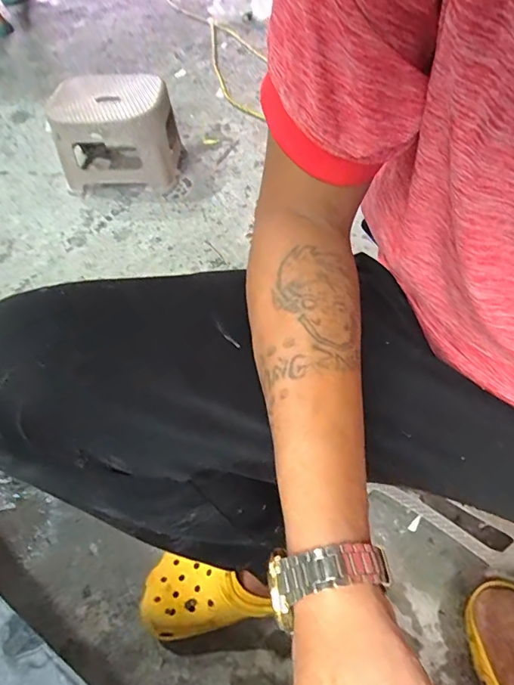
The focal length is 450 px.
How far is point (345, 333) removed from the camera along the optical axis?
272mm

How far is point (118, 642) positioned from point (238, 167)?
40.75 inches

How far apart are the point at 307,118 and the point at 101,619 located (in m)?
0.614

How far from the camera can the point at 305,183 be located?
30.7 centimetres

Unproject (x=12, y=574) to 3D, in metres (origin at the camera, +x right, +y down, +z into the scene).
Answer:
(-0.325, 0.308, 0.605)

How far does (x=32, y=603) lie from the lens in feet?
1.911

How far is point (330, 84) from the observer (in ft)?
0.789

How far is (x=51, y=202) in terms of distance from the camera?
42.77 inches

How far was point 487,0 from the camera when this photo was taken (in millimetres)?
176

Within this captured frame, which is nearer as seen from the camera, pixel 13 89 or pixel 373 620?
pixel 373 620

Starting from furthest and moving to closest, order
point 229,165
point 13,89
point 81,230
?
1. point 13,89
2. point 229,165
3. point 81,230

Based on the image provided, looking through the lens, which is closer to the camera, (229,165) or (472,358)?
(472,358)

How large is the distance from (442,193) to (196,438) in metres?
0.201

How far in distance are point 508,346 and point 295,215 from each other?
0.517ft

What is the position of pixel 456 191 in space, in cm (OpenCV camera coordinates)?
(10.1, -7.6, 23.0)

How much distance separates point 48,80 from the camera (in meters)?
1.721

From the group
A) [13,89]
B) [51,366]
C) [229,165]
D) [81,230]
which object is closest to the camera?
[51,366]

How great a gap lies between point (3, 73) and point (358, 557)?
1916mm

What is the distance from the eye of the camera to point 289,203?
305 mm

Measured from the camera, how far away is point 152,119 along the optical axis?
103.5 centimetres

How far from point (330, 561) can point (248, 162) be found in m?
1.141

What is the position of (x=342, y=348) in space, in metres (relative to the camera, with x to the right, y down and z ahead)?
(0.050, 0.004, 0.265)

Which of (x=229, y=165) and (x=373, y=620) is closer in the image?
(x=373, y=620)
